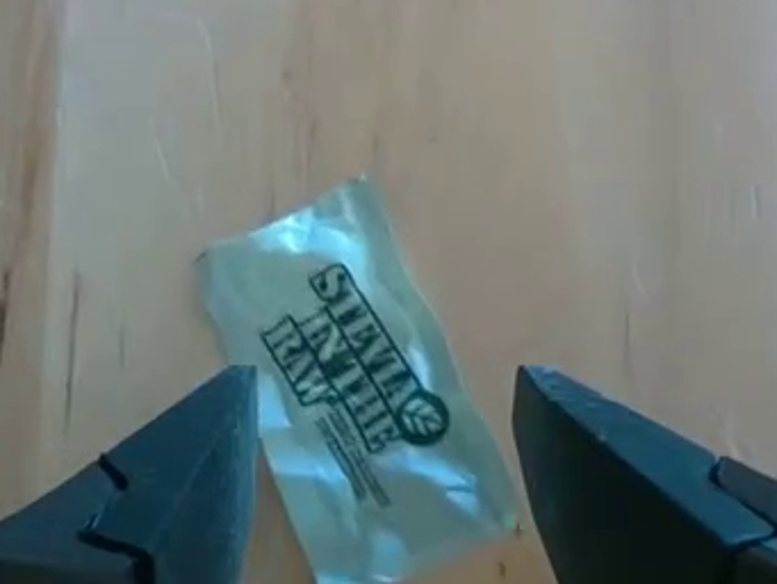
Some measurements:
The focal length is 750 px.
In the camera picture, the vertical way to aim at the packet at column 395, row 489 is down.
